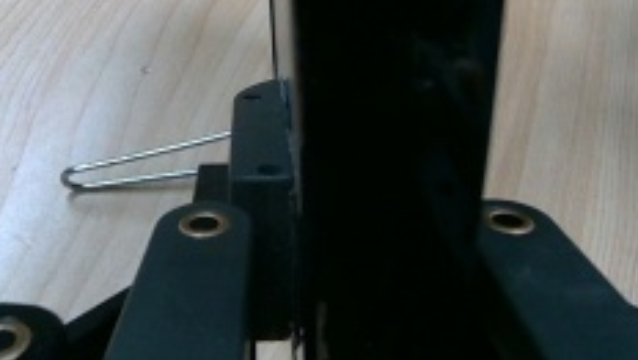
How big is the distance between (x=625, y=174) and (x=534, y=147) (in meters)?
0.040

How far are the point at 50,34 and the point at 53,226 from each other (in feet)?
0.279

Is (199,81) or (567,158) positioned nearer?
(199,81)

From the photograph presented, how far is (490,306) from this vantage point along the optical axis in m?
0.072

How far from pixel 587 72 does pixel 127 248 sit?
22.2cm

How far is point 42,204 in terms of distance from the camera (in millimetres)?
193

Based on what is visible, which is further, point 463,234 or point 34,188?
point 34,188

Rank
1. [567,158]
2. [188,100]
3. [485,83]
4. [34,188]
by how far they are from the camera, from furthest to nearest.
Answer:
[567,158] → [188,100] → [34,188] → [485,83]

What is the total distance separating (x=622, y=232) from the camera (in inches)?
9.50

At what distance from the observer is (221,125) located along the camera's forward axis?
0.735 feet

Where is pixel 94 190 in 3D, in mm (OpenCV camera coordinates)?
(-77, 4, 199)

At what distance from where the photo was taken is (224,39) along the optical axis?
24.7 centimetres

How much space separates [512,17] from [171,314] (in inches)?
10.72

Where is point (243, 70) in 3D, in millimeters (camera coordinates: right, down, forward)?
(-31, -45, 240)

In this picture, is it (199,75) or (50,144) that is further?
(199,75)

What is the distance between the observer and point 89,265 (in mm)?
187

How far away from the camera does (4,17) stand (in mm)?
227

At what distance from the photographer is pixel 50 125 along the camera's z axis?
208 millimetres

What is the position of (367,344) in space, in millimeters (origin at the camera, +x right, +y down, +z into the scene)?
(6, 20, 74)

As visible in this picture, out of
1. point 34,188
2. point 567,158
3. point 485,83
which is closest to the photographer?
point 485,83

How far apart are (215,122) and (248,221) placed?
0.150m

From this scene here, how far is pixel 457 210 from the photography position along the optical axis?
0.067 meters

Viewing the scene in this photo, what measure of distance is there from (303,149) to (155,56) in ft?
0.618
